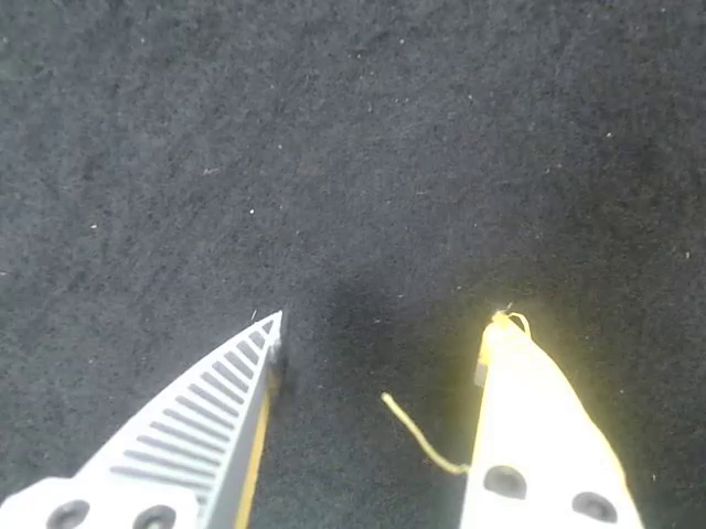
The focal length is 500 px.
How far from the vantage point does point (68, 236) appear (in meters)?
0.144

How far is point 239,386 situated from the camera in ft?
0.331

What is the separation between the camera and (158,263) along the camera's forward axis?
0.478 ft

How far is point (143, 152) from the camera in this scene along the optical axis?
142 mm

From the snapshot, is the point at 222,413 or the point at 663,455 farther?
the point at 663,455

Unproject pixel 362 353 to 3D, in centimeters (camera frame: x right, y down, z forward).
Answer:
(0.7, 2.9, 15.1)

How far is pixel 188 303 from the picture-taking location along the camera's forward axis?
0.484 ft

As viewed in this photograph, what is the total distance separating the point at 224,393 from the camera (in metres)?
0.098

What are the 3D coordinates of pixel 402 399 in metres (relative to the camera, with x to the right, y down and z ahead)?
(0.019, 0.043, 0.154)

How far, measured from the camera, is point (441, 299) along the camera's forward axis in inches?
5.86

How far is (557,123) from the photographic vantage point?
142 millimetres

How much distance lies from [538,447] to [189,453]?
0.193ft

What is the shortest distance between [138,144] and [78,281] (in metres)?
0.043

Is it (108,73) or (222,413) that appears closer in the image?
(222,413)

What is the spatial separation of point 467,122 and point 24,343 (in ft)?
0.472

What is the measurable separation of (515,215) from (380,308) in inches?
1.88

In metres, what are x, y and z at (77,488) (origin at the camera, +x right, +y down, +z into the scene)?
(-0.038, 0.033, 0.073)

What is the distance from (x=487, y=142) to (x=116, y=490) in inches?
4.79

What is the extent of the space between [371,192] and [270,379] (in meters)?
0.061

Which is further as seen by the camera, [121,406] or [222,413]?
[121,406]

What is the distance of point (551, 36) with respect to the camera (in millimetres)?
140
